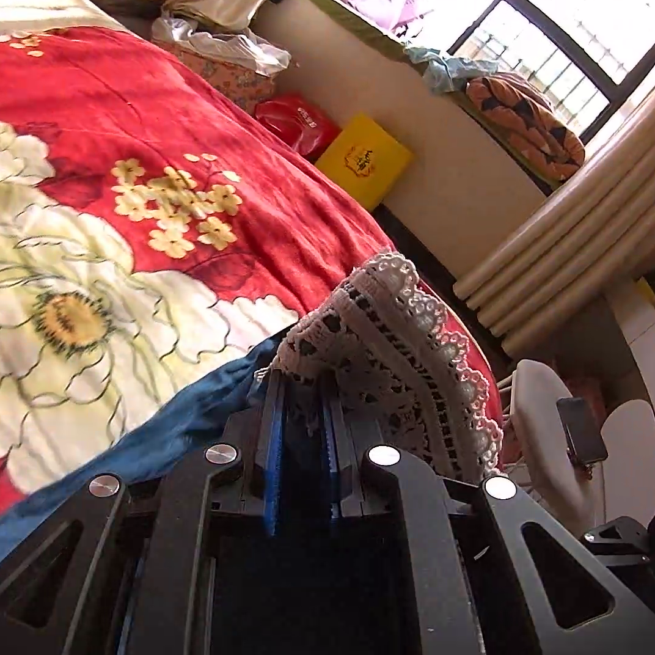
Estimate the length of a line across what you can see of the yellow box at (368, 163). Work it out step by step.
Actual span ~ 28.4 cm
Edge pixels: (337, 137), (393, 184)
Apparent span = sqrt((393 - 337)**2 + (184 - 137)**2) = 73 px
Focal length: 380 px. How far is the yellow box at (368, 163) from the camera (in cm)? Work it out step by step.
Distance from the camera = focal length * actual span / apparent span = 380 * 28.4 / 73 = 147.8 cm
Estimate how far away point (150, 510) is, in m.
0.06
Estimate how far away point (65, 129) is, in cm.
24.2
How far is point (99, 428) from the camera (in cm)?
14.4
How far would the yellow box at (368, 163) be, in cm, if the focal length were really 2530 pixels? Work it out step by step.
Distance from the camera = focal length * actual span / apparent span = 2530 * 28.4 / 73 = 984.3 cm
